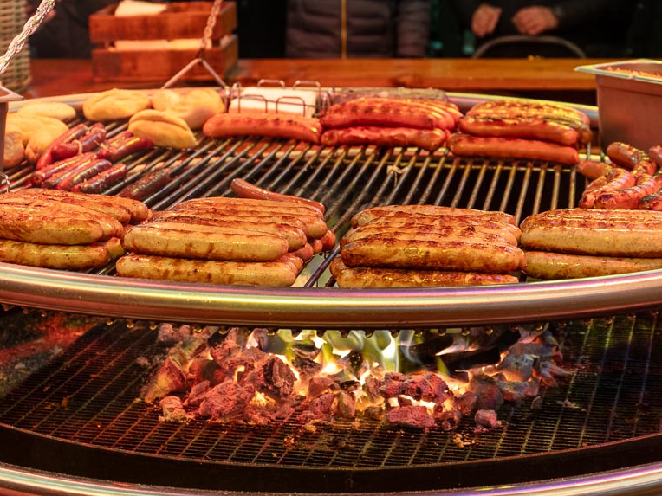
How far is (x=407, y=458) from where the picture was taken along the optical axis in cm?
317

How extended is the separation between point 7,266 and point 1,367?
1.65 meters

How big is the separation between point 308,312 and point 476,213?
3.41 ft

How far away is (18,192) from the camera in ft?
10.8

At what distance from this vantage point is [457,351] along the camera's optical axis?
3.96 metres

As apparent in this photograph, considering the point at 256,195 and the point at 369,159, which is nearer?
the point at 256,195

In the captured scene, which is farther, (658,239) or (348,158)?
(348,158)

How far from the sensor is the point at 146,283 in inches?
98.2

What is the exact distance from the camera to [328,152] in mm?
4535

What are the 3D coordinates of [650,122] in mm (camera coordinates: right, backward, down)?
(1367, -4190, -539)

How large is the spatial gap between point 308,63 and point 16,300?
19.4ft

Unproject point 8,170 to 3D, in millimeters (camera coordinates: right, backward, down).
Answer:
(-1401, -4176, -335)

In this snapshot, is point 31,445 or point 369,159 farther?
point 369,159

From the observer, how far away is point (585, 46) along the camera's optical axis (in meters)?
9.35

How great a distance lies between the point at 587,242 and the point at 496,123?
1.54 m

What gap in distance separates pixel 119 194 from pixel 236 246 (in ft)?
3.97

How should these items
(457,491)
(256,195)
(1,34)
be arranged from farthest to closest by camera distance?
(1,34), (256,195), (457,491)

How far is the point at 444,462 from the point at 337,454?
1.48 ft

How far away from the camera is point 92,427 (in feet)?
11.1

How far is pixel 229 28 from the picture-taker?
7.86 meters

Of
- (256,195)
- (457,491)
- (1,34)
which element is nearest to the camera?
(457,491)

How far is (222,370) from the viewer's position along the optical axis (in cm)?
372

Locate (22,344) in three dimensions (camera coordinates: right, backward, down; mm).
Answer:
(-1376, -4312, 434)
